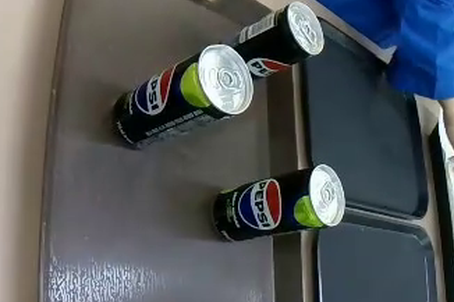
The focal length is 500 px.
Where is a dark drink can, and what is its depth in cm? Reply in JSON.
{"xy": [206, 88], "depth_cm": 32.4}
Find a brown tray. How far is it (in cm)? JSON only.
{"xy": [138, 272], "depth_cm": 39.9}
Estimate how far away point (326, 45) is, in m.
0.684
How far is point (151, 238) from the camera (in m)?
0.413
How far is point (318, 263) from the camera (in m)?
0.585
